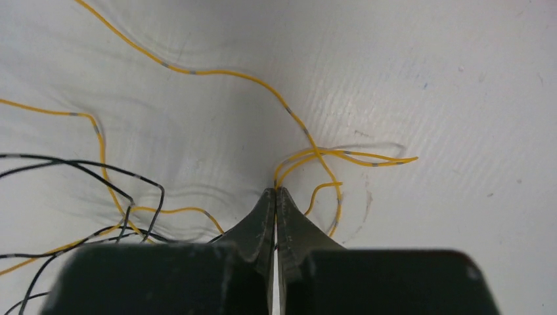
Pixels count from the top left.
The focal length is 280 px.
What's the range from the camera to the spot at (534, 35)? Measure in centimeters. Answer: Approx. 13.2 centimeters.
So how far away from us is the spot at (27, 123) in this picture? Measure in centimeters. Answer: Approx. 13.3 centimeters.
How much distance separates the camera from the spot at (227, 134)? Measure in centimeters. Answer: Approx. 14.0 centimeters.
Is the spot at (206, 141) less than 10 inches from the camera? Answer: Yes.
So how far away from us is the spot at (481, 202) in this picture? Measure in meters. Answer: Approx. 0.160 meters.
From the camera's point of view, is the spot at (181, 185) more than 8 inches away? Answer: No.
